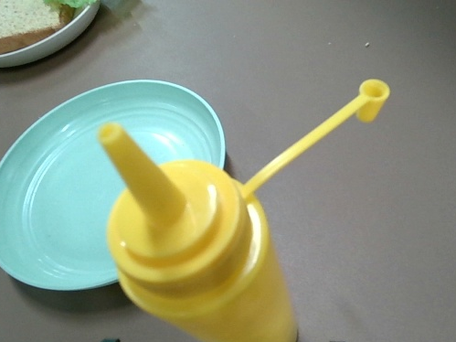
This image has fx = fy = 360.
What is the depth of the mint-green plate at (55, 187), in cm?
28.0
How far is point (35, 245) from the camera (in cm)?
27.2
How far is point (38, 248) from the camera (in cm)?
27.1
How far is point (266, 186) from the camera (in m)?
0.275
